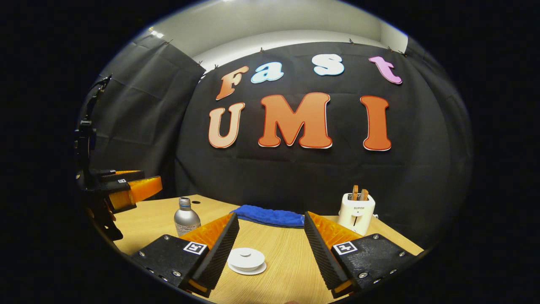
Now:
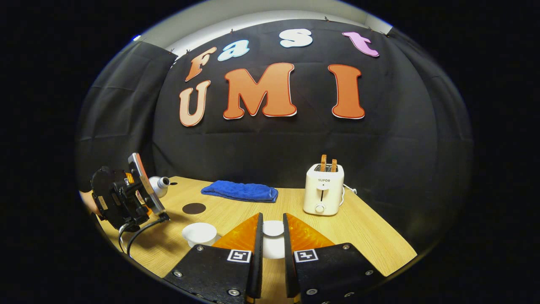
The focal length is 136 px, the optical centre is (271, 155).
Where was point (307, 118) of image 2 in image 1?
[341, 150]
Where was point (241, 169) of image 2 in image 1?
[272, 196]
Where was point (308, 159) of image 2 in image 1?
[338, 189]
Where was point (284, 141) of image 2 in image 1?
[317, 171]
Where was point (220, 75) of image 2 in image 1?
[255, 99]
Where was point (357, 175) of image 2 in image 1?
[380, 203]
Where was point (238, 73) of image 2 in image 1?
[274, 100]
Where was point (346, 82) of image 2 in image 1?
[376, 115]
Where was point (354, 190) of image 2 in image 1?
[376, 215]
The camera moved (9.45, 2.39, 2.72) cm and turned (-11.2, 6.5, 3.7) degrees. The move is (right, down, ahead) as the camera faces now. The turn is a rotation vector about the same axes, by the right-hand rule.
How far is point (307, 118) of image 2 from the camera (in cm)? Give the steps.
In image 1: (341, 150)
Lens distortion: too large to triangulate
Estimated depth ≈ 55.4 cm
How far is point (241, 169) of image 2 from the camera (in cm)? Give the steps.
In image 1: (272, 196)
Lens distortion: too large to triangulate
Estimated depth ≈ 72.2 cm
